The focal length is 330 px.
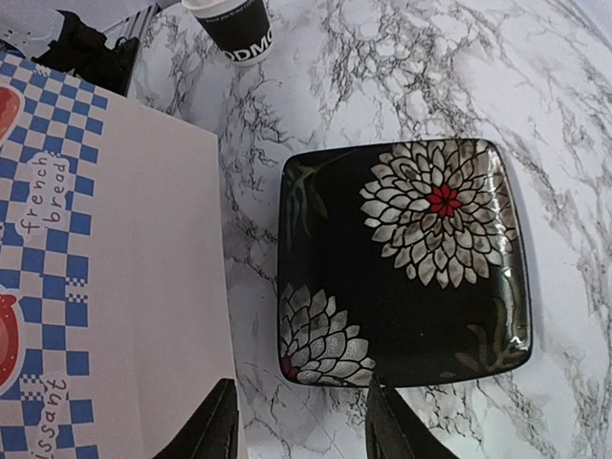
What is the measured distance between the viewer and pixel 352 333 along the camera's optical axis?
0.241 m

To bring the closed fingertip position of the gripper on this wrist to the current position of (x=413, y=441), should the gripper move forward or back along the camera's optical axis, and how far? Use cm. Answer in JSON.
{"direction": "back", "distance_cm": 3.5}

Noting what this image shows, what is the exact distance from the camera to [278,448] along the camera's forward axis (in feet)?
0.762

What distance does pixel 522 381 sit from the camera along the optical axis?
0.202 m

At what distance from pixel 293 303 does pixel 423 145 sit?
0.169 m

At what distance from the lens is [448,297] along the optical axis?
0.758 feet

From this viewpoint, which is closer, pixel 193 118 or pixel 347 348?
pixel 347 348

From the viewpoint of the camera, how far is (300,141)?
0.319 metres

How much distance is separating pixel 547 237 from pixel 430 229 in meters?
0.113

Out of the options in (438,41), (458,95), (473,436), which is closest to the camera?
(473,436)

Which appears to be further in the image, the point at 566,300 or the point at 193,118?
the point at 193,118

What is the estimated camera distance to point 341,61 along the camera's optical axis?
13.47 inches

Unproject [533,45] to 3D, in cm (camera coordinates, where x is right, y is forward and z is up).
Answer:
(29.0, 29.2, 22.5)

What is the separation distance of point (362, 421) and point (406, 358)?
0.209 ft

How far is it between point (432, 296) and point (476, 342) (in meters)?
0.050

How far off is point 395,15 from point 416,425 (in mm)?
439

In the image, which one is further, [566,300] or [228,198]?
[228,198]

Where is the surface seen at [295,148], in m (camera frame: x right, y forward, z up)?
(-0.003, 0.318, 0.077)

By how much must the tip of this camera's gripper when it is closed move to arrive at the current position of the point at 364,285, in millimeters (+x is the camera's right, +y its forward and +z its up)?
(51, 158, 7)

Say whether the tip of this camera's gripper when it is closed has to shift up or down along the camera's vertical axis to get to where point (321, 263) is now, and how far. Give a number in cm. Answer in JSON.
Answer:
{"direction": "up", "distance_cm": 2.3}

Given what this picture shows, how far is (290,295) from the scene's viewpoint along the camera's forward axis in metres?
0.251

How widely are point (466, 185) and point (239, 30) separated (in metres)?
0.283

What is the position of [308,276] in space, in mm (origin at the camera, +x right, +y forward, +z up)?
(8, 260, -39)

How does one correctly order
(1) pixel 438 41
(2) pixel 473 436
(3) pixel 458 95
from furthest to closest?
(1) pixel 438 41
(3) pixel 458 95
(2) pixel 473 436

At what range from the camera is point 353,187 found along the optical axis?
27.8 cm

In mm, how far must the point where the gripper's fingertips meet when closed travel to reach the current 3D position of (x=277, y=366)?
175

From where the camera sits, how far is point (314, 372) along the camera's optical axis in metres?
0.226
